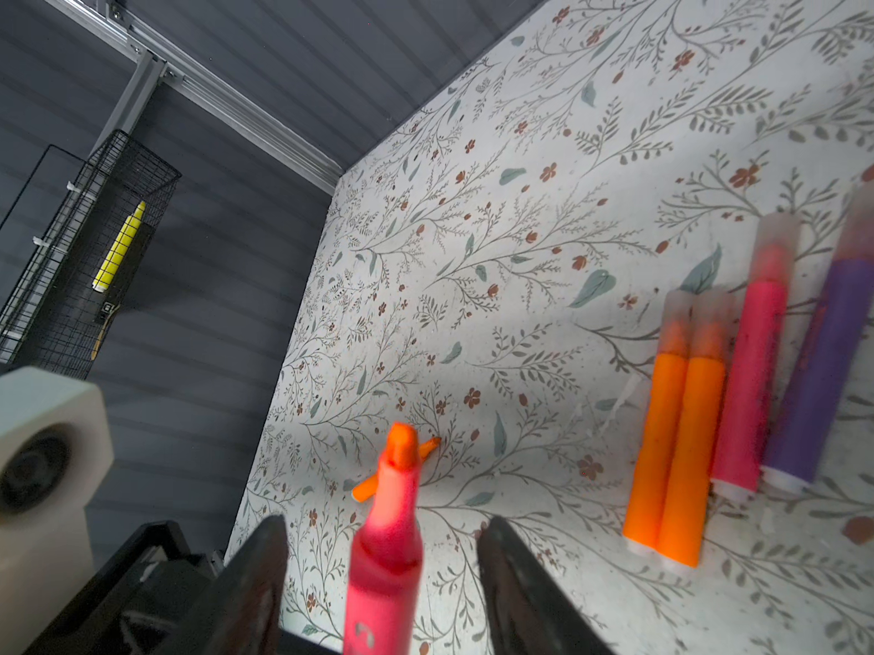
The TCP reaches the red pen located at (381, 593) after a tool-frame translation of 0.000 m right, 0.013 m down and 0.005 m back.
